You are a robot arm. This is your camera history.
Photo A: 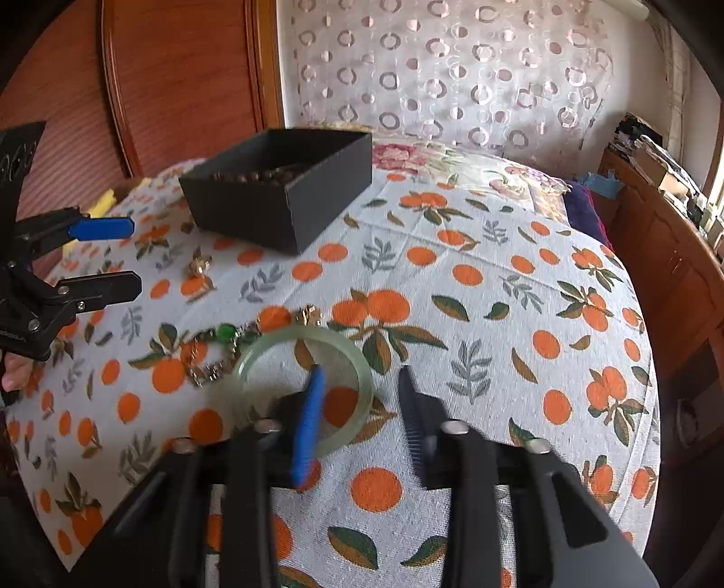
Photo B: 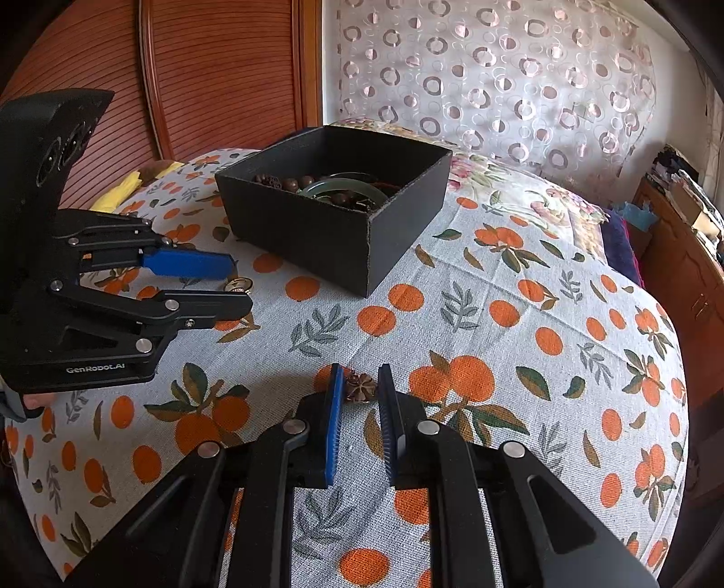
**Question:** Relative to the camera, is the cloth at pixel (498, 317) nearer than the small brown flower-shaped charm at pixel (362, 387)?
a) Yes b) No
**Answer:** b)

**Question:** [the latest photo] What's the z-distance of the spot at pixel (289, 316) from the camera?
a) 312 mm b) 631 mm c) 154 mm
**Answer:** c)

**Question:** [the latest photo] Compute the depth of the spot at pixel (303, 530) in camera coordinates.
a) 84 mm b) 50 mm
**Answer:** a)

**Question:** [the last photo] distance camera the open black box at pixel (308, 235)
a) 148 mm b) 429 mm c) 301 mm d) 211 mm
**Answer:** a)

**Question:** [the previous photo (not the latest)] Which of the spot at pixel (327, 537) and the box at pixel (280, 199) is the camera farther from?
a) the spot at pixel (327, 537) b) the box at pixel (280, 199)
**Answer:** b)

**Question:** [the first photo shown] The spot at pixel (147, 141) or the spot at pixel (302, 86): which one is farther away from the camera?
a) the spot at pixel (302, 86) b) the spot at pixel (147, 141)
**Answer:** a)

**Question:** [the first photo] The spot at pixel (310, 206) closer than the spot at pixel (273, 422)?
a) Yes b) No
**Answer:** b)

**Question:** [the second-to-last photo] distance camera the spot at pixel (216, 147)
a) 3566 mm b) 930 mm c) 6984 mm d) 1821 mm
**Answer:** b)

